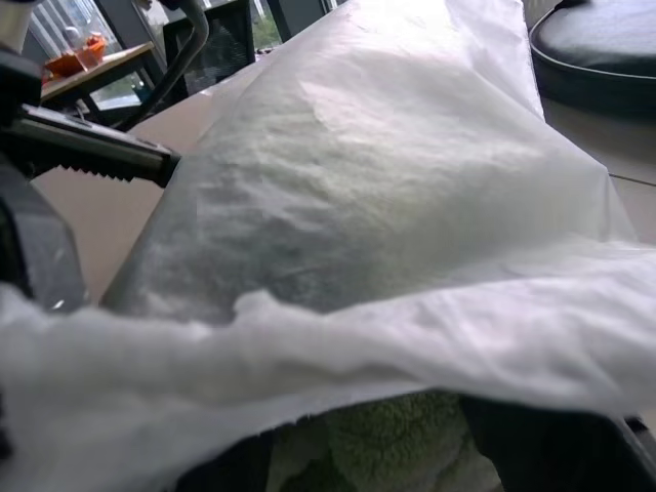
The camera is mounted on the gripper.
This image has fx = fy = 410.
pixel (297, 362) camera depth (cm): 6.1
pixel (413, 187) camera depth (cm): 7.4
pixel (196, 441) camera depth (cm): 6.0
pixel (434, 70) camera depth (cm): 9.3
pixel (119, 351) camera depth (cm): 5.6
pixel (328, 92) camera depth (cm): 8.4
